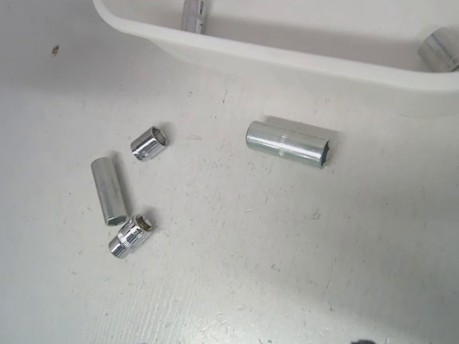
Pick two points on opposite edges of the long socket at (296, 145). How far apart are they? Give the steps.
Real span ≈ 4.7 cm
Endpoints: (246, 132), (327, 154)
Span in the image = √((327 - 246)² + (154 - 132)²) = 84 px
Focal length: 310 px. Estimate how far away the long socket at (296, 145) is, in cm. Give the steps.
Distance from the camera = focal length × real span / span in the image = 310 × 4.7 / 84 = 17.3 cm
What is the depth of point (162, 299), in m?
0.207
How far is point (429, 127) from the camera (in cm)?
16.0
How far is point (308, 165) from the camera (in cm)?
17.7
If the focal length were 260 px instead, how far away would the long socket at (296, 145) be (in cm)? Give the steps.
Distance from the camera = focal length × real span / span in the image = 260 × 4.7 / 84 = 14.5 cm
